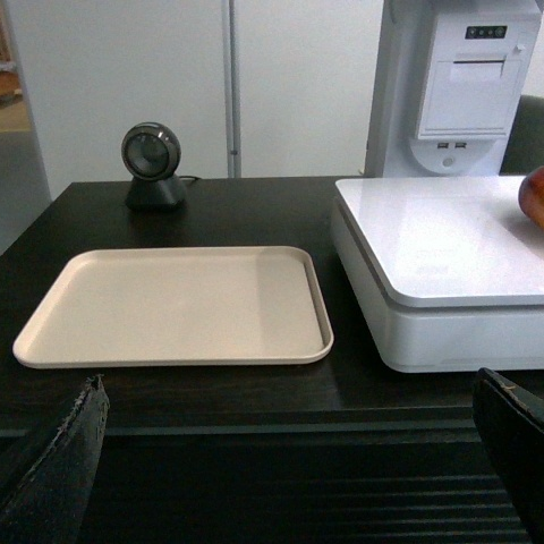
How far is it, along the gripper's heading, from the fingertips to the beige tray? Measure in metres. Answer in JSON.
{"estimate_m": 0.337}

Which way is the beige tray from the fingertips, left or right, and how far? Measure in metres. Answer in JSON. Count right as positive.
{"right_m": -0.073}

